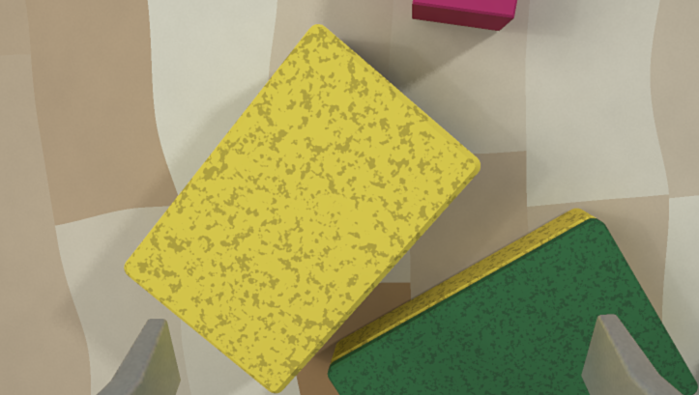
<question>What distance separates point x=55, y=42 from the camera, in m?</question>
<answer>0.227 metres</answer>
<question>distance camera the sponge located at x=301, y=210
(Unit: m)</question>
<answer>0.187 metres</answer>
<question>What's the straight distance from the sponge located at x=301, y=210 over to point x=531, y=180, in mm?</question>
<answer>91 millimetres</answer>
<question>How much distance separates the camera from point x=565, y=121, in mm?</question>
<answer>211 millimetres</answer>
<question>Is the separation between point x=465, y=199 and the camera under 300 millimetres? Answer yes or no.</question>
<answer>yes</answer>
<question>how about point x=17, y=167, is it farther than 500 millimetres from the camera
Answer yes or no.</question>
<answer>no</answer>
